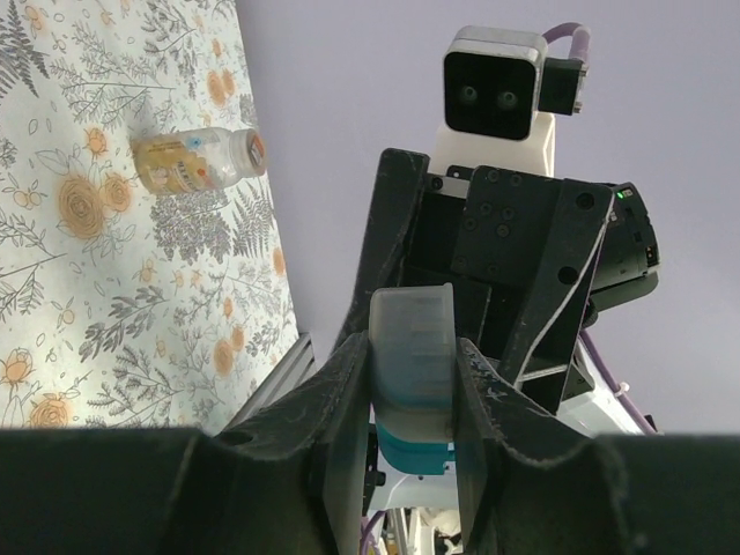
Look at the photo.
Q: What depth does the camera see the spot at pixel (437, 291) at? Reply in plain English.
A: The spot at pixel (437, 291) is at a depth of 5.4 inches.
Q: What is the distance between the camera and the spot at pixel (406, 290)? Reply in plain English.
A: The spot at pixel (406, 290) has a depth from the camera of 5.4 inches.
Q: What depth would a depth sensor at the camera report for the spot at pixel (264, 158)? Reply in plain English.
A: Measured from the camera, the spot at pixel (264, 158) is 17.3 inches away.
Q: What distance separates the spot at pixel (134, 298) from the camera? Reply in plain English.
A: The depth of the spot at pixel (134, 298) is 15.9 inches.
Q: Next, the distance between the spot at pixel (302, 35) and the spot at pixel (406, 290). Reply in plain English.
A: The distance from the spot at pixel (302, 35) to the spot at pixel (406, 290) is 26.3 inches.
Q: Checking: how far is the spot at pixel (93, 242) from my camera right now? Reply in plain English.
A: Along the camera's viewing axis, the spot at pixel (93, 242) is 14.5 inches out.
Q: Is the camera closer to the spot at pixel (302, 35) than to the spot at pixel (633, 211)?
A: no
